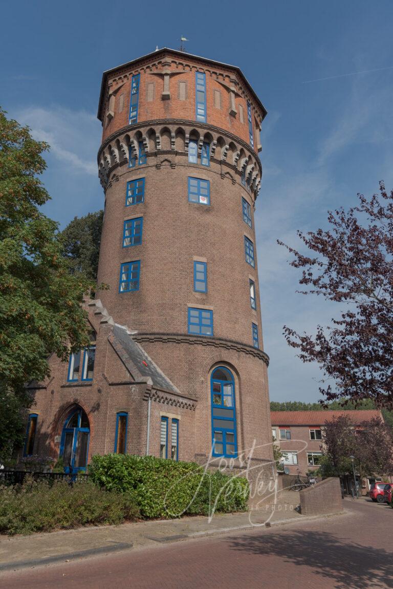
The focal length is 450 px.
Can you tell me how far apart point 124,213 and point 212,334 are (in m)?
10.3

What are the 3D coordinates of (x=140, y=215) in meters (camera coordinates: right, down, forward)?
(-3.62, -5.08, 29.06)

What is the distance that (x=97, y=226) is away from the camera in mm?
45906

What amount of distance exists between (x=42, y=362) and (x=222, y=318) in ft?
45.1

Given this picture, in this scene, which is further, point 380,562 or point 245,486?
point 245,486

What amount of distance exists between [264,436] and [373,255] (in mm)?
19363

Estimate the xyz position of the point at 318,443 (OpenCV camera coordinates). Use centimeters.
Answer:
(1793, 2204, 6644)

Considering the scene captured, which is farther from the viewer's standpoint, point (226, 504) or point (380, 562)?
point (226, 504)

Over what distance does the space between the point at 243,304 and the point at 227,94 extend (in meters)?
15.7

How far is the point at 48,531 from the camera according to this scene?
1243cm

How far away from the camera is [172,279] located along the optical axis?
88.4ft

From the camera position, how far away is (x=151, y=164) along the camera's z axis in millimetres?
30297

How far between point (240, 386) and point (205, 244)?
29.3 feet

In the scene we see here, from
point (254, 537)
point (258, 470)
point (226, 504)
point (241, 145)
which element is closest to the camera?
point (254, 537)

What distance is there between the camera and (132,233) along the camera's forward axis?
2909 cm

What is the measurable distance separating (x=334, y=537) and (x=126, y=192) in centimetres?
2360

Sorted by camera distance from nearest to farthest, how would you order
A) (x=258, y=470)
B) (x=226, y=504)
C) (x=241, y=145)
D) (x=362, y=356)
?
1. (x=362, y=356)
2. (x=226, y=504)
3. (x=258, y=470)
4. (x=241, y=145)

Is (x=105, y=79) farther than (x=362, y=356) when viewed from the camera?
Yes

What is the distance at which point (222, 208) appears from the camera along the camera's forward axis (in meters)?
30.0

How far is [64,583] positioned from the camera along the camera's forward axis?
8062mm

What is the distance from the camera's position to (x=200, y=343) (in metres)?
25.4

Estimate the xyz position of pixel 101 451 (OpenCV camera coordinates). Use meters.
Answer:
(-4.29, 7.03, 20.23)

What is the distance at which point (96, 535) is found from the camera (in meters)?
12.6
